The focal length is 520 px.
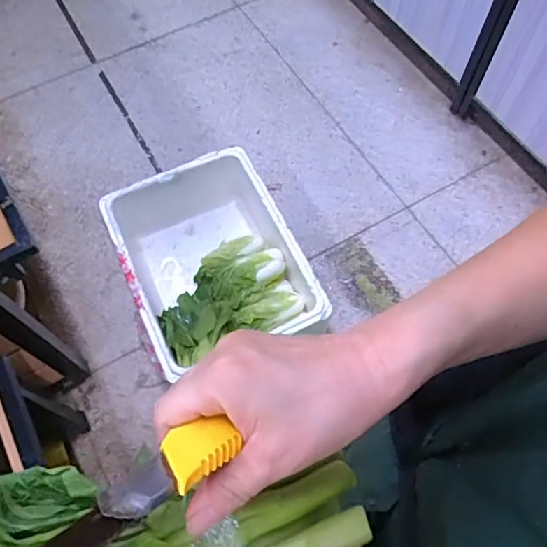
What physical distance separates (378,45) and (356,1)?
238 millimetres

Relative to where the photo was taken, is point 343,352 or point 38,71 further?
point 38,71

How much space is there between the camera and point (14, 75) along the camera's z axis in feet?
6.575

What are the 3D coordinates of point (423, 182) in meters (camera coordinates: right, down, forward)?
(0.522, -0.315, 1.801)

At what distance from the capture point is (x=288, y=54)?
2094mm

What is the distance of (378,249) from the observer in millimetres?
1658

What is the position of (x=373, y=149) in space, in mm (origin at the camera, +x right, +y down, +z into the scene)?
(356, -443, 1849)

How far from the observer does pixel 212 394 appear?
228mm

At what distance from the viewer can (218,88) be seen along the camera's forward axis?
6.427 feet

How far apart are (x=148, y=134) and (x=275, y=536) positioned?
1.766 metres

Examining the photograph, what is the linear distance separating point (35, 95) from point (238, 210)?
947mm

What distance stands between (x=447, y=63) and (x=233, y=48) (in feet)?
2.724

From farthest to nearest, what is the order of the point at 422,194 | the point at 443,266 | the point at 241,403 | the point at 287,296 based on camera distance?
the point at 422,194 → the point at 443,266 → the point at 287,296 → the point at 241,403

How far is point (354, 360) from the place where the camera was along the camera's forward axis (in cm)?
24.1

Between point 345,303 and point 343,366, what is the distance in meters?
1.339

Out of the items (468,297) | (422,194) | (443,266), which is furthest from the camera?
(422,194)

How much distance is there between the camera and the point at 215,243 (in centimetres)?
164.9

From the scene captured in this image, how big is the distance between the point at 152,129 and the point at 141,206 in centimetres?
48.2

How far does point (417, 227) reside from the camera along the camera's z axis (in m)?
1.702

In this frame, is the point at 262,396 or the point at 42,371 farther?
the point at 42,371

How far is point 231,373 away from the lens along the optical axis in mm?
229

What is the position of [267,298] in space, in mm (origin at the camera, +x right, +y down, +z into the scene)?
(-16, 66, 1378)
